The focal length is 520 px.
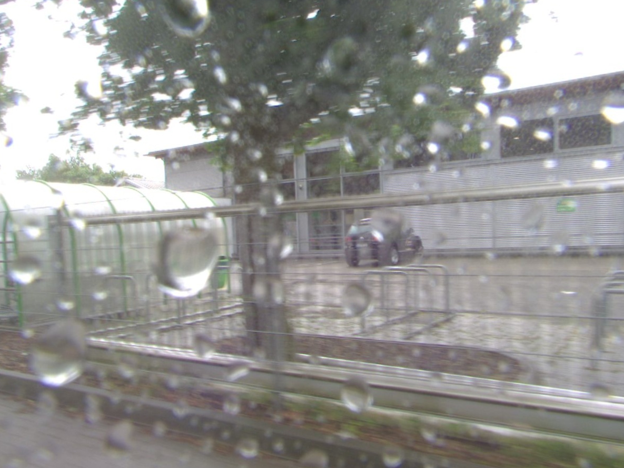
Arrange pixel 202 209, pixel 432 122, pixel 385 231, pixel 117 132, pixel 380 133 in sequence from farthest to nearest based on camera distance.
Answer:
1. pixel 117 132
2. pixel 380 133
3. pixel 202 209
4. pixel 432 122
5. pixel 385 231

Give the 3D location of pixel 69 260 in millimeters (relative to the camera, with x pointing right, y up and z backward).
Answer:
(-2386, -255, -5101)

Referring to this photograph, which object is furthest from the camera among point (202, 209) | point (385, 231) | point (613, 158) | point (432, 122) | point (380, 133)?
point (613, 158)

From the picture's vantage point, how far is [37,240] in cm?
840

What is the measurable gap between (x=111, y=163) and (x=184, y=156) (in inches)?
1112

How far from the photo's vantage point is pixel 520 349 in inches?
242

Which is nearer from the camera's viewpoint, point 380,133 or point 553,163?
point 380,133

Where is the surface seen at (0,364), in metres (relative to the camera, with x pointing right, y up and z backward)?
(-3.30, -1.33, -5.44)

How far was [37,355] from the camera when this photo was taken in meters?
5.58

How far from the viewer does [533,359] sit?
221 inches

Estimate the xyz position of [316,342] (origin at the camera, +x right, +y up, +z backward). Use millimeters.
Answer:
(55, -1257, -6131)

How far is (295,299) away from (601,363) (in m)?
3.72

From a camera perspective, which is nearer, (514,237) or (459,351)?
(514,237)

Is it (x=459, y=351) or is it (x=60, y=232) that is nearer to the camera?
(x=60, y=232)

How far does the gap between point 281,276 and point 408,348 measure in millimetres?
2773

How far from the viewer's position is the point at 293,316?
3699 millimetres

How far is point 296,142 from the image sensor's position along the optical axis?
19.6 feet

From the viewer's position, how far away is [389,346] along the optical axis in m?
5.86

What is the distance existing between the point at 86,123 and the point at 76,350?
216cm

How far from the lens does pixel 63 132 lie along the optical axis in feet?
14.2

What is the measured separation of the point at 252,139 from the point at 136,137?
1717 millimetres

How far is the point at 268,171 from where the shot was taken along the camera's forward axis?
435cm

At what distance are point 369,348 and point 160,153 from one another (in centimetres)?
3017
